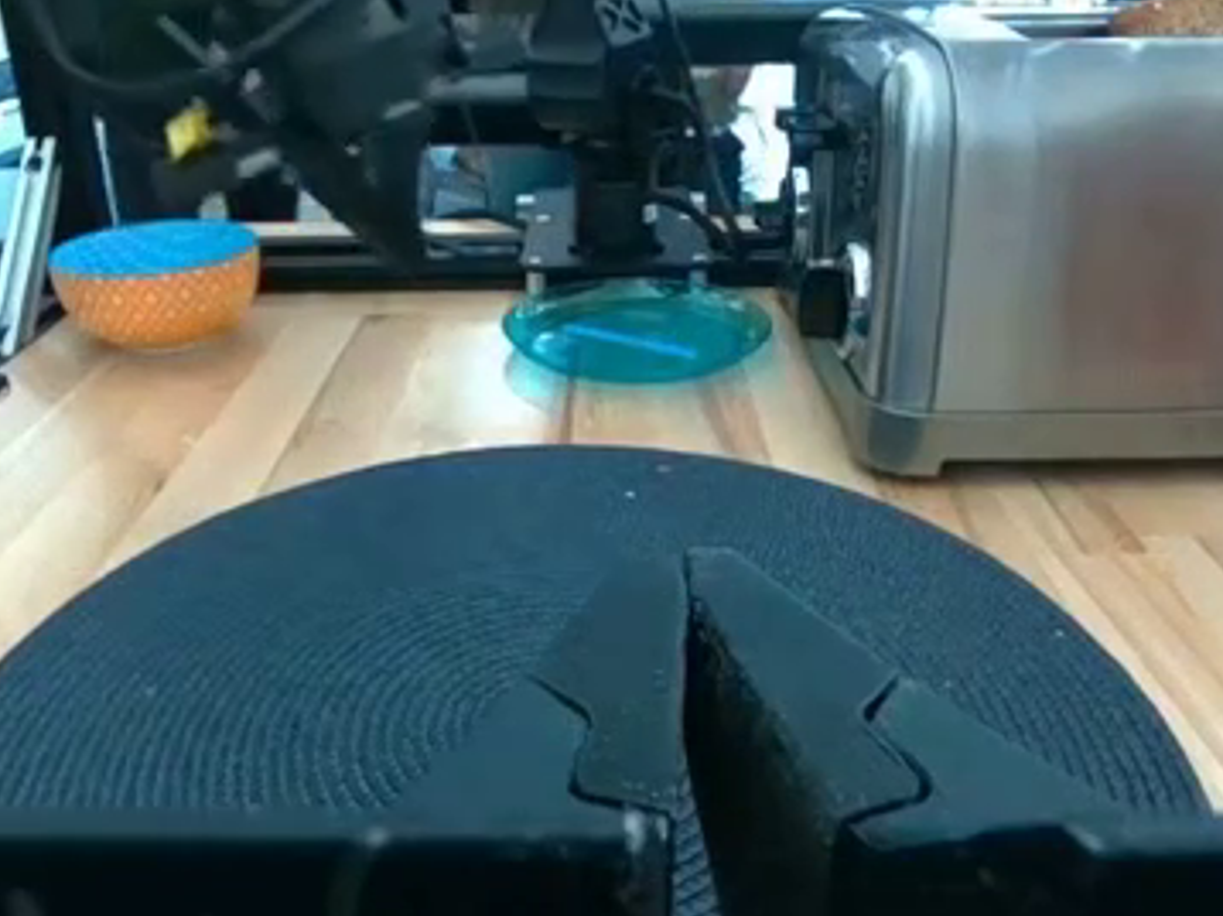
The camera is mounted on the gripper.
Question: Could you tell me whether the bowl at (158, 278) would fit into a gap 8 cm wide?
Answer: No

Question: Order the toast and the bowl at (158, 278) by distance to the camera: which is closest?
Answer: The toast

